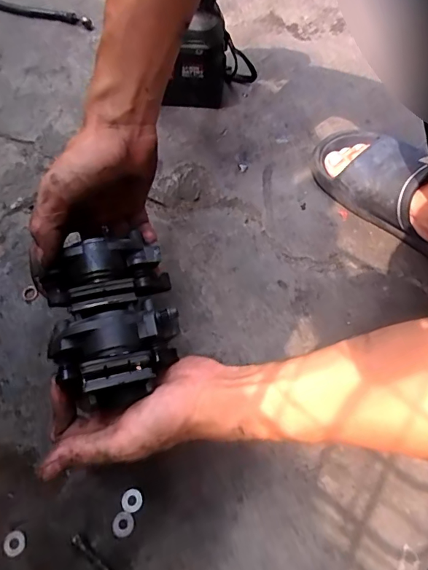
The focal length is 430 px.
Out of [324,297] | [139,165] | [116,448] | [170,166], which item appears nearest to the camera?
[116,448]

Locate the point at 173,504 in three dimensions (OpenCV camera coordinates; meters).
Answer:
(-0.035, 0.196, 0.424)

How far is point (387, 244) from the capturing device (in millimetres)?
508

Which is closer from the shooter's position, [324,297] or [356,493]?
[356,493]

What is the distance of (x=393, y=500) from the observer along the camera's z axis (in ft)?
1.402

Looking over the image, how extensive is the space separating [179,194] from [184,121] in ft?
0.384

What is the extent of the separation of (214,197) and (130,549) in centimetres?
37.2

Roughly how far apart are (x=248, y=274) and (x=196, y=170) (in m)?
0.155

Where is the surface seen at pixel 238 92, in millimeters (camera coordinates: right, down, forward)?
(37, -282, 596)

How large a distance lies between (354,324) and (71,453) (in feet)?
1.023

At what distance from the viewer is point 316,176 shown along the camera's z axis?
529 millimetres

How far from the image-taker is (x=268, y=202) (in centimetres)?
53.1

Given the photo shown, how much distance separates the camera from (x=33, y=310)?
48.5 centimetres

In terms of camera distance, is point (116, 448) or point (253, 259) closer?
point (116, 448)

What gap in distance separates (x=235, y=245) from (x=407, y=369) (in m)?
0.278

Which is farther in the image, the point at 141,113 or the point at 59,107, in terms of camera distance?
the point at 59,107

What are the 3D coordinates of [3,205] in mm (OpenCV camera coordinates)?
(-254, -101, 529)

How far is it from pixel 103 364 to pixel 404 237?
0.365 meters

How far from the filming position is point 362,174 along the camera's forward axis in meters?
0.483

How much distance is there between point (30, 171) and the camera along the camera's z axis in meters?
0.545

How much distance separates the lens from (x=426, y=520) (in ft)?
1.381

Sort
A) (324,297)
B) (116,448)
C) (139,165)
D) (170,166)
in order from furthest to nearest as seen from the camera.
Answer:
1. (170,166)
2. (324,297)
3. (139,165)
4. (116,448)

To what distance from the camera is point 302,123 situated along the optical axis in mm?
572
